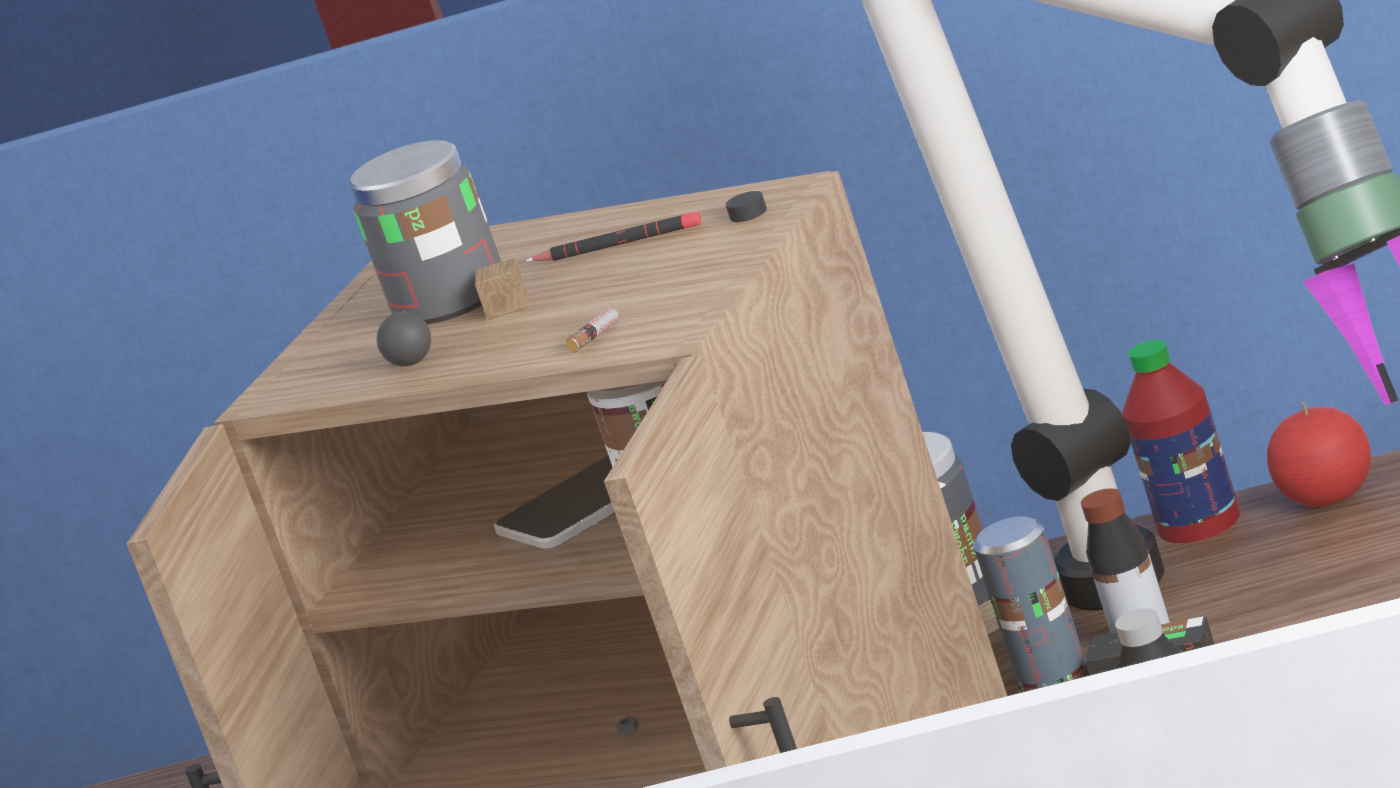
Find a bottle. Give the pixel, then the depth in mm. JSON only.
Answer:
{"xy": [1177, 449], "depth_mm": 3370}

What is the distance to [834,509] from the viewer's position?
293.4cm

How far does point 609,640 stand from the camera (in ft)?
10.372

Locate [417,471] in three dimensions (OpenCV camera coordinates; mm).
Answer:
(-201, 55, 3136)

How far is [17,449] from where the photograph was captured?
387.6 cm

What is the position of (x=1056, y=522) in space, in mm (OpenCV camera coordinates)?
(311, 112, 3837)

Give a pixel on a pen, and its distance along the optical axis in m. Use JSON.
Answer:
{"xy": [619, 237], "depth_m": 3.003}

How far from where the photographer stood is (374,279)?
3.105 m

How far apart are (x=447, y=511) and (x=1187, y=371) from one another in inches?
36.38

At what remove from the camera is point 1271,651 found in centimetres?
257.4

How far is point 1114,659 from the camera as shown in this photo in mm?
3188

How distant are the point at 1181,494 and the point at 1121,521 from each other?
19.4 centimetres

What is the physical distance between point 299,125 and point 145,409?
11.97 inches

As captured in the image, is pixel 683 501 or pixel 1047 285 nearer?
pixel 683 501

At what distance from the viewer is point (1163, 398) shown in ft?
11.035

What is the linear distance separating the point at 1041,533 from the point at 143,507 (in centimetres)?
102.3

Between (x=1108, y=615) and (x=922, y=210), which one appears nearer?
(x=1108, y=615)

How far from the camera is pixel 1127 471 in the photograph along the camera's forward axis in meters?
3.813

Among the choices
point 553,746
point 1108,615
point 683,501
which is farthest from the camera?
point 1108,615
